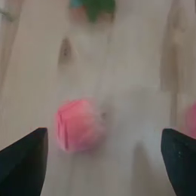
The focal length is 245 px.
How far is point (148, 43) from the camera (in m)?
0.157
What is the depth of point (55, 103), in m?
0.150
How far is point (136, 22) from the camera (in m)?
0.162
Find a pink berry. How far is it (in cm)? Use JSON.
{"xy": [80, 125], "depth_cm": 12.1}
